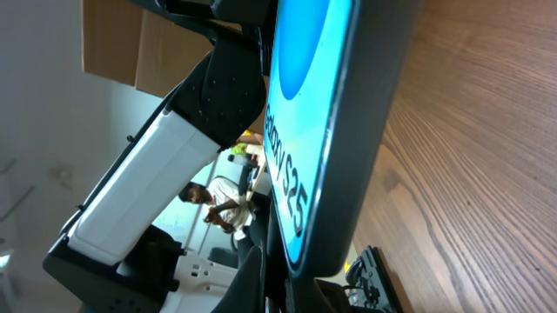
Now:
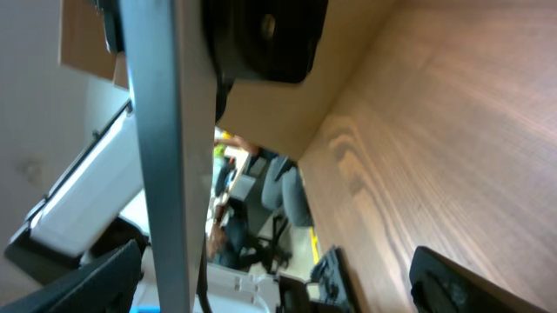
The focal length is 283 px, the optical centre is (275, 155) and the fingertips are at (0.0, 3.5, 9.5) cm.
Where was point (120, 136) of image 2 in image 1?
[156, 136]
